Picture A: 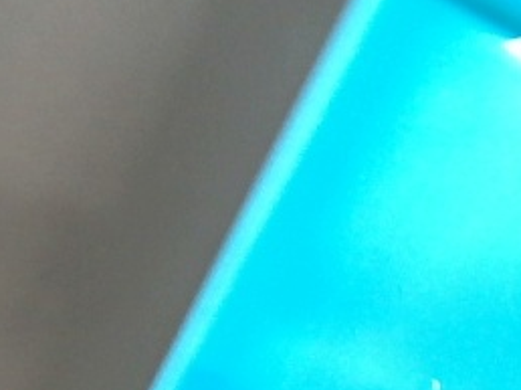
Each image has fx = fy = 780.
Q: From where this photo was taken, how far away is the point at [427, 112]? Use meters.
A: About 0.330 m.
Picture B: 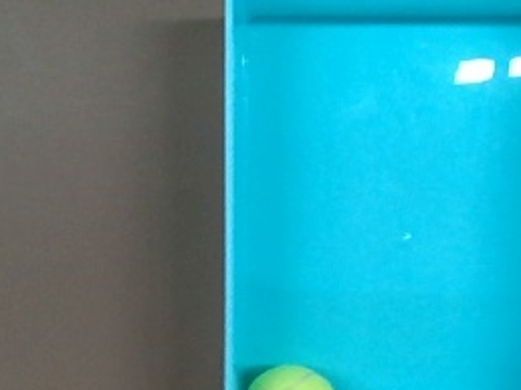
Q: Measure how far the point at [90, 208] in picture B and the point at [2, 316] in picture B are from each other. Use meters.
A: I'd say 0.100 m.
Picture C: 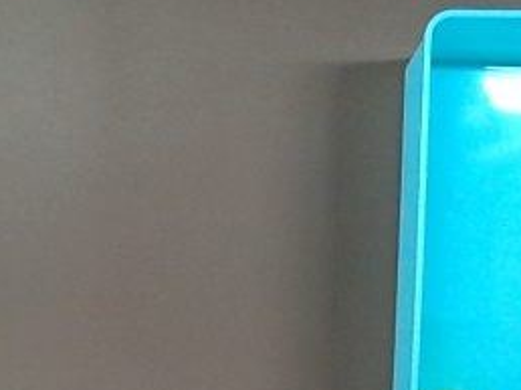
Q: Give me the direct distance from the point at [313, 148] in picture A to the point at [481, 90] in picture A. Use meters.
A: Best guess: 0.071 m.
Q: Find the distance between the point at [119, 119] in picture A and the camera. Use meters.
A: Somewhere near 0.325 m.
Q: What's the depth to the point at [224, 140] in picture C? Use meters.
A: That's 0.570 m.
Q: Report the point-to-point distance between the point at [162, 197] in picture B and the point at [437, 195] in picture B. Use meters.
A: It comes to 0.190 m.
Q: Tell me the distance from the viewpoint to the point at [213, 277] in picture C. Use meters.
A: It's about 0.569 m away.
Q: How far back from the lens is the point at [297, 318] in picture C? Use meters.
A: I'd estimate 0.571 m.
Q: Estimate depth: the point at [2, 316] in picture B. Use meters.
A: It's about 0.543 m away.
